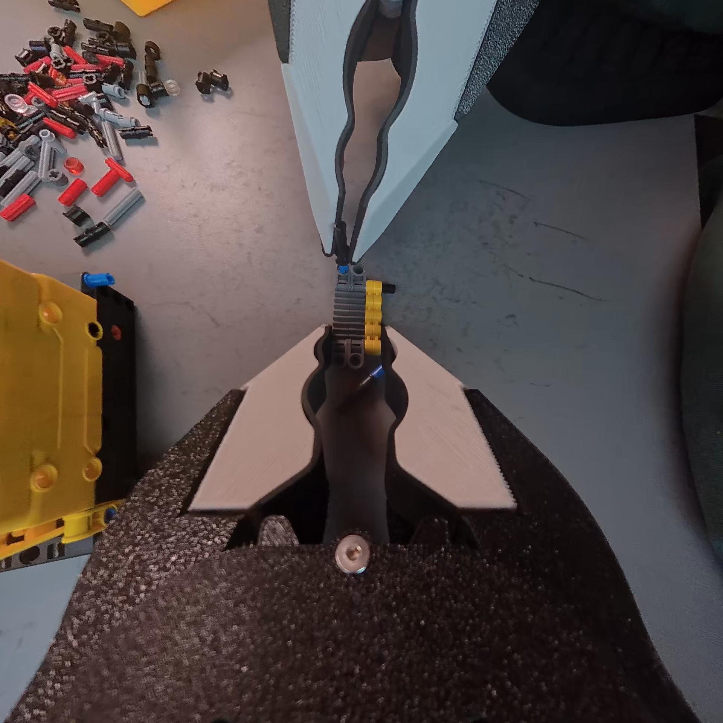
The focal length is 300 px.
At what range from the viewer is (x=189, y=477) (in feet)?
0.225

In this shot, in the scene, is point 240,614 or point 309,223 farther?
point 309,223

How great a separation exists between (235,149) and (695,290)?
0.269 m

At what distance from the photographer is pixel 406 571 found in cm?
5.0

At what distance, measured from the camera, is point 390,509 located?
13.8 cm

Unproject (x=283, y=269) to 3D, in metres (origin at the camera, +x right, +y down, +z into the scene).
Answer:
(-0.041, -0.049, 0.161)

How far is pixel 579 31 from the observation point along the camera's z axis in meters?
0.190

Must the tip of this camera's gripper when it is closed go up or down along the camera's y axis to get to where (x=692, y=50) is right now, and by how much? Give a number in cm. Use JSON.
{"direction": "up", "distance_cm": 18.4}

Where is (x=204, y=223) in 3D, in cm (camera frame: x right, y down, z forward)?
(-8.4, -7.4, 16.3)

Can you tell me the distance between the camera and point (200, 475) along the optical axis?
6.9cm

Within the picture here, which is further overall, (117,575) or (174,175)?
(174,175)

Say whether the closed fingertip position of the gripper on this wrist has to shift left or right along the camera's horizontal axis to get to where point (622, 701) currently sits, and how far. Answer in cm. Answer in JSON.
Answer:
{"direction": "right", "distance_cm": 3.3}

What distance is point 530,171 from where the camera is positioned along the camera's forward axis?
0.618 feet

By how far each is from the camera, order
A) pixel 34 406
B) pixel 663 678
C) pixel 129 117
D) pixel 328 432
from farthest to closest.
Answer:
pixel 129 117 → pixel 328 432 → pixel 34 406 → pixel 663 678

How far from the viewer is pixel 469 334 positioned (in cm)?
16.1

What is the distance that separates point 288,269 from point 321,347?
6.5 cm

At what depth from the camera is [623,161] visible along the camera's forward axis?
0.196 m

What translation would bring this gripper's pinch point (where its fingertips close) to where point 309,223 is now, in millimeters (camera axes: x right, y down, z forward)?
(-29, -62, 16)

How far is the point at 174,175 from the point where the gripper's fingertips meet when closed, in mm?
137

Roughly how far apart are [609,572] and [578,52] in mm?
278

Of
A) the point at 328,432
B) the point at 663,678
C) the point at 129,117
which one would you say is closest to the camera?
the point at 663,678

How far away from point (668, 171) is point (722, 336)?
0.126 m

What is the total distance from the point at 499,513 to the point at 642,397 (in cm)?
15.6

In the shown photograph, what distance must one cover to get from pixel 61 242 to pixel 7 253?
0.024 m

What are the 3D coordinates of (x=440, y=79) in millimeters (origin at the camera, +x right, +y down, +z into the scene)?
(27, -97, 104)

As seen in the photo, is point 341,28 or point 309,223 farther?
point 309,223

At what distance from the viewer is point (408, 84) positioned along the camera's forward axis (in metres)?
0.105
